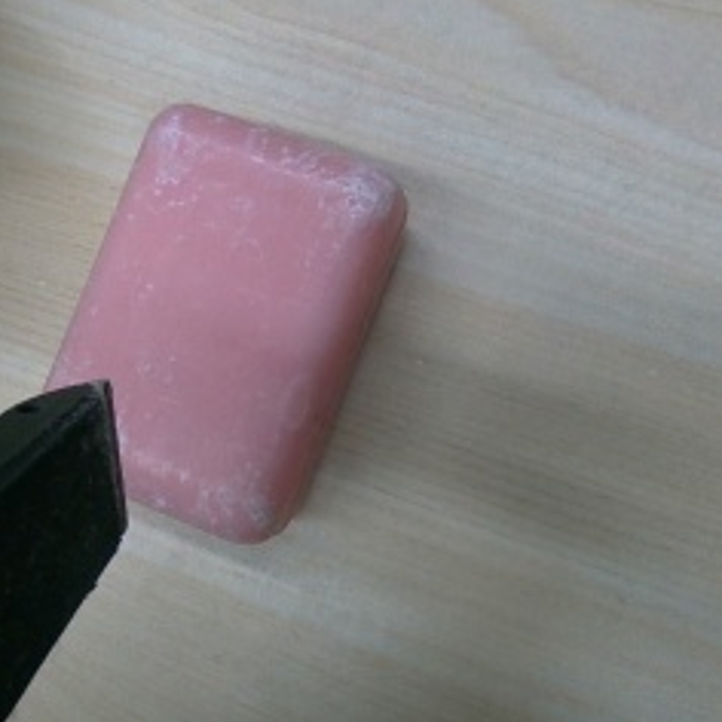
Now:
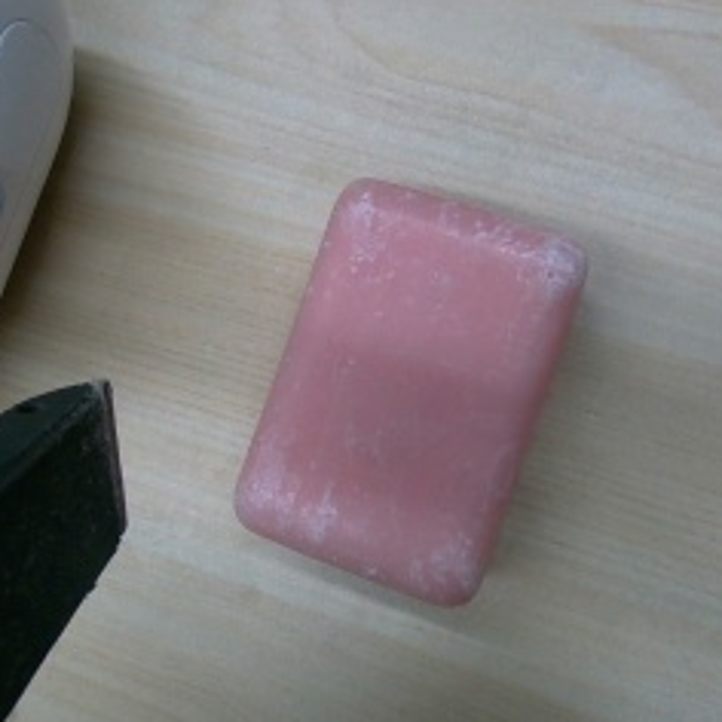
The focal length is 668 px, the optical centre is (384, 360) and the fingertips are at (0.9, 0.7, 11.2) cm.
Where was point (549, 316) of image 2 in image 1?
[350, 245]
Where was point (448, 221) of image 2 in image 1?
[254, 146]
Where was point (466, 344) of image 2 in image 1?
[265, 270]
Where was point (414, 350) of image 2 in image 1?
[213, 275]
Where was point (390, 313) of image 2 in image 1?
[191, 237]
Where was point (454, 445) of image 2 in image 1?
[247, 373]
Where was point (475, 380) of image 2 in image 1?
[272, 308]
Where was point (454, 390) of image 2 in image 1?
[250, 317]
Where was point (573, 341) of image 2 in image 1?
[404, 284]
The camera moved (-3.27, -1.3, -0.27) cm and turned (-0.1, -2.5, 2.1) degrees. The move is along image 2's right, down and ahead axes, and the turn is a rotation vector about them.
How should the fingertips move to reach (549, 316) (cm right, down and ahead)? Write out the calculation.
Match in image 1: (350, 245)
Lens distortion: small
Without the rotation = (350, 245) rotated by (0.1, 2.5, -2.1) degrees = (375, 245)
Parallax in x = 375 − 549 = -174 px
Pixels from centre = 375 − 384 = -9 px
Depth = (focal length × move right − pixels from centre × move ahead) / parallax = (668 × (-3.27) − (-9) × (-0.27)) / (-174) = (-2184.36 − 2.43) / (-174) = -2186.79 / (-174) = 12.6 cm
Right of the camera = (x − centre x) × depth / focal length = (549 − 384) × 12.6 / 668 = 3.1 cm
Down from the camera = (y − centre y) × depth / focal length = (316 − 360) × 12.6 / 668 = -0.8 cm
From the fingertips = (right, down, depth) − fingertips = (3.1, -0.8, 12.6) − (0.9, 0.7, 11.2) = (2.2, -1.5, 1.4) cm
Between the fingers? no
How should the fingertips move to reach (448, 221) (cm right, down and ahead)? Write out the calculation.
Match in image 1: (254, 146)
Lens distortion: small
Without the rotation = (254, 146) rotated by (0.1, 2.5, -2.1) degrees = (276, 151)
Parallax in x = 276 − 448 = -172 px
Pixels from centre = 276 − 384 = -108 px
Depth = (focal length × move right − pixels from centre × move ahead) / parallax = (668 × (-3.27) − (-108) × (-0.27)) / (-172) = (-2184.36 − 29.16) / (-172) = -2213.52 / (-172) = 12.9 cm
Right of the camera = (x − centre x) × depth / focal length = (448 − 384) × 12.9 / 668 = 1.2 cm
Down from the camera = (y − centre y) × depth / focal length = (221 − 360) × 12.9 / 668 = -2.7 cm
From the fingertips = (right, down, depth) − fingertips = (1.2, -2.7, 12.9) − (0.9, 0.7, 11.2) = (0.3, -3.4, 1.7) cm
Between the fingers? no
